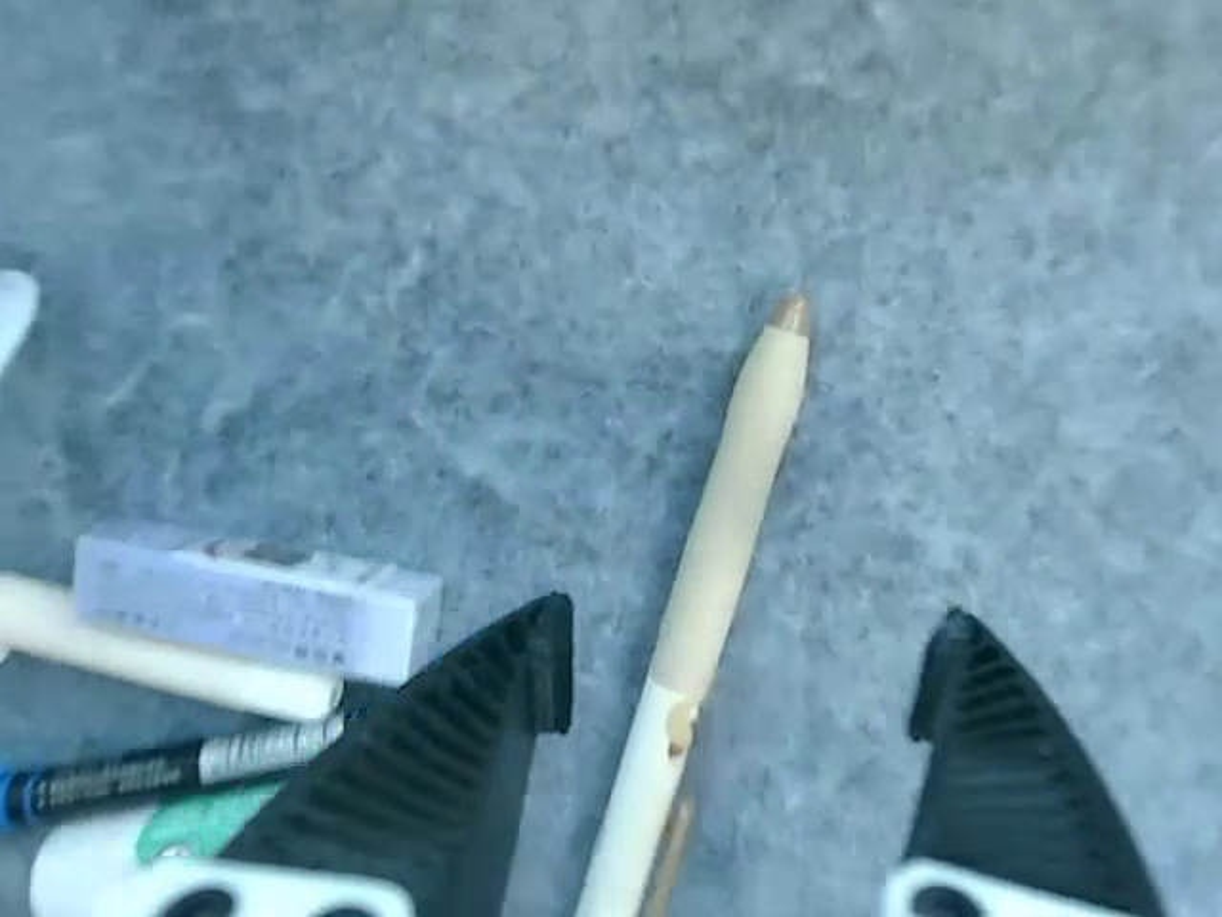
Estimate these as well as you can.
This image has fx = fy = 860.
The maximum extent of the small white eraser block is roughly 63 mm.
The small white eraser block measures 20 mm across.
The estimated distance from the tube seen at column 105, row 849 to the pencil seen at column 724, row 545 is 127 mm.
